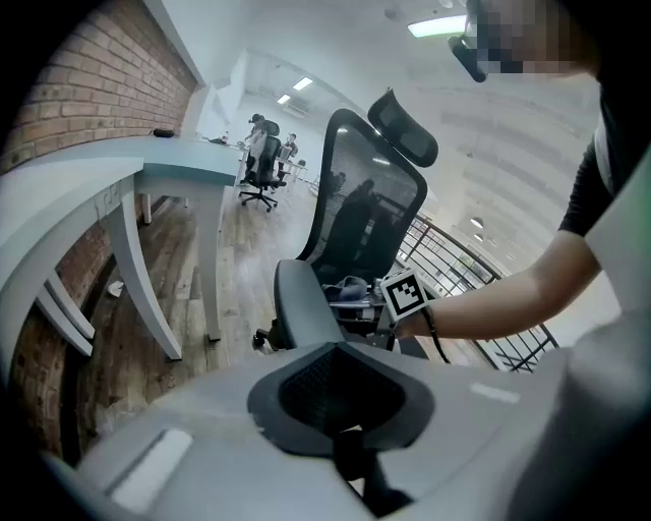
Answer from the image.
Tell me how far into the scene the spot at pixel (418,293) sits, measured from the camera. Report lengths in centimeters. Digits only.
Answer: 22.5
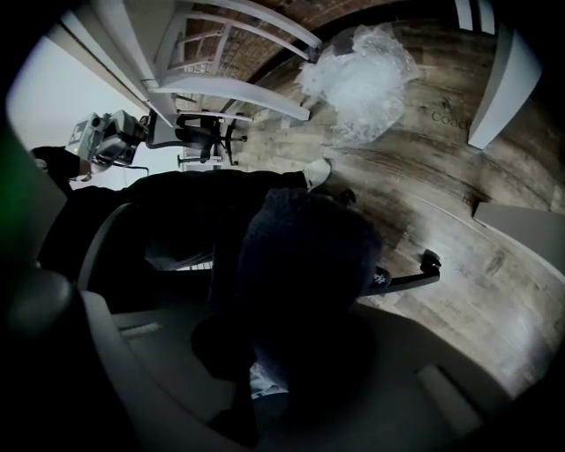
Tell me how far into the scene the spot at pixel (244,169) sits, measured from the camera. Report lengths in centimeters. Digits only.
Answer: 145.9
